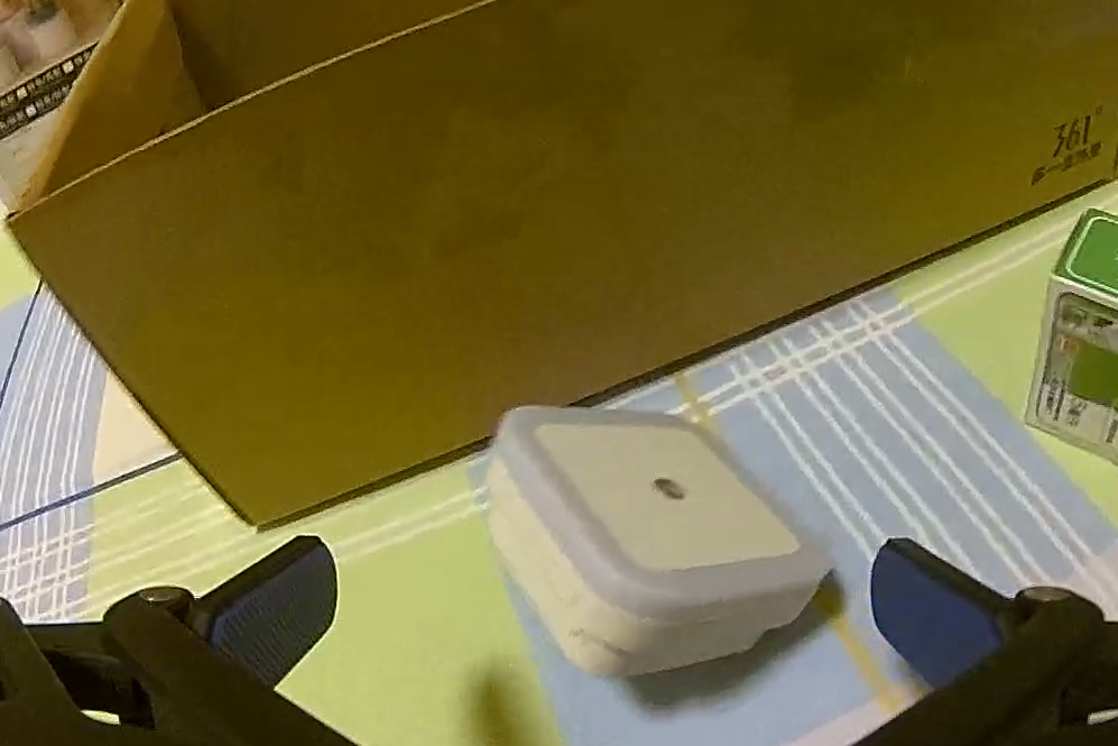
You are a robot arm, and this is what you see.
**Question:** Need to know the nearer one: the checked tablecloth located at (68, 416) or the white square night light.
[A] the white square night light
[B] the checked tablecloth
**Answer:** A

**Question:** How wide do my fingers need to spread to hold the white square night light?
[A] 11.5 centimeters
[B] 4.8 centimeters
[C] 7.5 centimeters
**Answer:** C

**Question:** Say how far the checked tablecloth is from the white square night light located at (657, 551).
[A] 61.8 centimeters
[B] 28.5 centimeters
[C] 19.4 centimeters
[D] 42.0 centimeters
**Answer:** B

